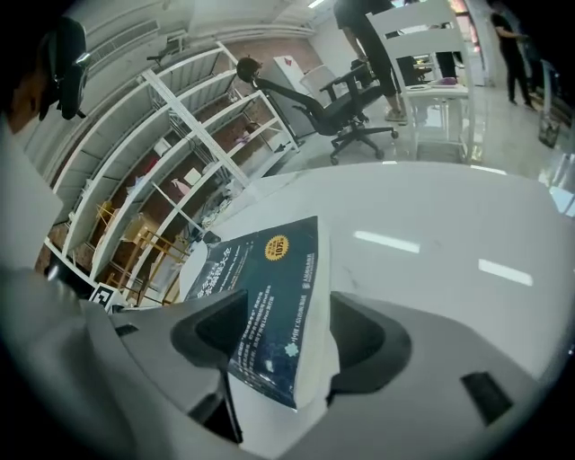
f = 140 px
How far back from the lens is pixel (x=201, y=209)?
170.4 centimeters

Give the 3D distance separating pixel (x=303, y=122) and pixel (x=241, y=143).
153.1 centimeters

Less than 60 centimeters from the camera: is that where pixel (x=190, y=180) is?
No

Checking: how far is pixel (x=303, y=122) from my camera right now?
215.9 centimeters

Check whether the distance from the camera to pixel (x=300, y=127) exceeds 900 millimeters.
Yes

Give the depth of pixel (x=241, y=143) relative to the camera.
133.2 centimeters

